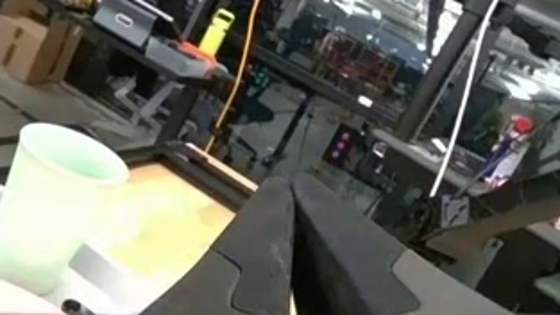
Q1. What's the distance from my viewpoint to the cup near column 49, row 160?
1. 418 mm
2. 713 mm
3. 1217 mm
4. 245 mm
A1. 1. 418 mm

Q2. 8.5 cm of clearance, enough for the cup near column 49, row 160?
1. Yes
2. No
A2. 1. Yes

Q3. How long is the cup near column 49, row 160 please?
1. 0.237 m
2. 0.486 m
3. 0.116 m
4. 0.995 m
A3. 3. 0.116 m

